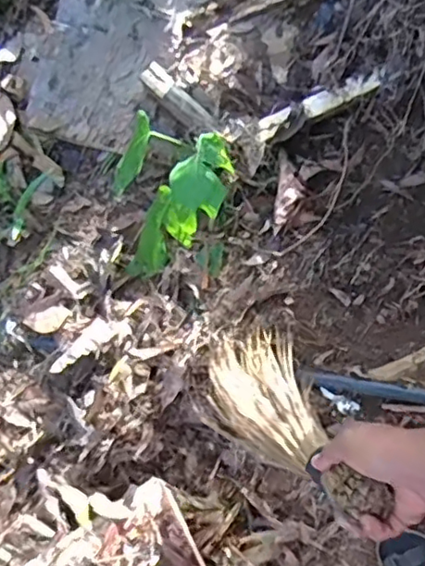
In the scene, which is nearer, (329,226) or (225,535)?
(225,535)

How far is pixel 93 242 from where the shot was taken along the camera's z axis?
4.501 feet

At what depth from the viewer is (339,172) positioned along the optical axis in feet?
4.308

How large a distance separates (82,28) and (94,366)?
32.13 inches

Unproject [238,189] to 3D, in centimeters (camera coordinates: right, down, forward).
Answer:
(5.4, -19.5, 128.5)

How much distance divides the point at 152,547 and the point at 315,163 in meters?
0.801

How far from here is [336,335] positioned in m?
1.165

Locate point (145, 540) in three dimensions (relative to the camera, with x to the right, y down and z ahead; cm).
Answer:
(-11.1, 43.2, 104.8)

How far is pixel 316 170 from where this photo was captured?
1.280m

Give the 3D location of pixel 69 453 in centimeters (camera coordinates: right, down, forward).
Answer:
(-26.0, 31.3, 115.5)

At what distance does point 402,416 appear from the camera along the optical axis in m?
1.105

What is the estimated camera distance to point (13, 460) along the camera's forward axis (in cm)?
121.6

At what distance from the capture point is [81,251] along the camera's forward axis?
1.367 meters

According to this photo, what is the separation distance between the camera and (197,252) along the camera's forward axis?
1283 mm

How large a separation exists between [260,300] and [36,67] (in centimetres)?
81.4

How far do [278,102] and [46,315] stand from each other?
0.666 m

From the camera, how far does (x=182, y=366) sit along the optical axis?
3.870 ft

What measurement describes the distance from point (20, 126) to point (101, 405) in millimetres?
747

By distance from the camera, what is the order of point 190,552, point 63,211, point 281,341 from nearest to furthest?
1. point 190,552
2. point 281,341
3. point 63,211

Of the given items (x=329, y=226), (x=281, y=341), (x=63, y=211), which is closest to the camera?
(x=281, y=341)

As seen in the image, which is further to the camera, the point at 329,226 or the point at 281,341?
the point at 329,226

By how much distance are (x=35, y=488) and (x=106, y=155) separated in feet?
2.399

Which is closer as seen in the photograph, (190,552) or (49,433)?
(190,552)
